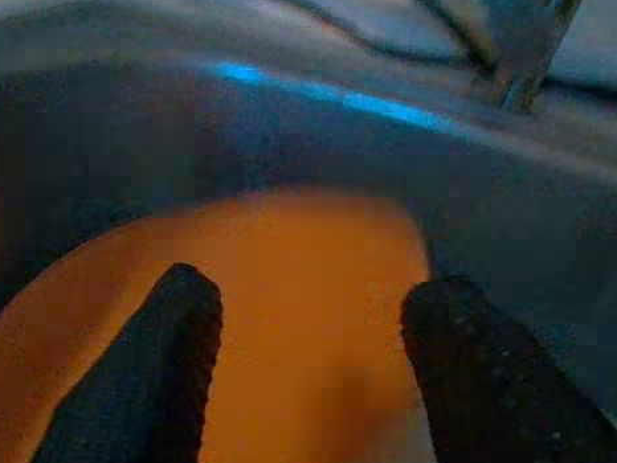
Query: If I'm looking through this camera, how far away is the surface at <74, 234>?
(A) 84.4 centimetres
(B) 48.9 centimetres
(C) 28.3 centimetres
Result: (C)
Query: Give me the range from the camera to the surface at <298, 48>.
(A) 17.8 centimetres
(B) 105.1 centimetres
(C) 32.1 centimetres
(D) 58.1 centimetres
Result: (C)
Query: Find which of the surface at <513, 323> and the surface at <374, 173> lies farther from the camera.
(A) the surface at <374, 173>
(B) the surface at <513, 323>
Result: (A)
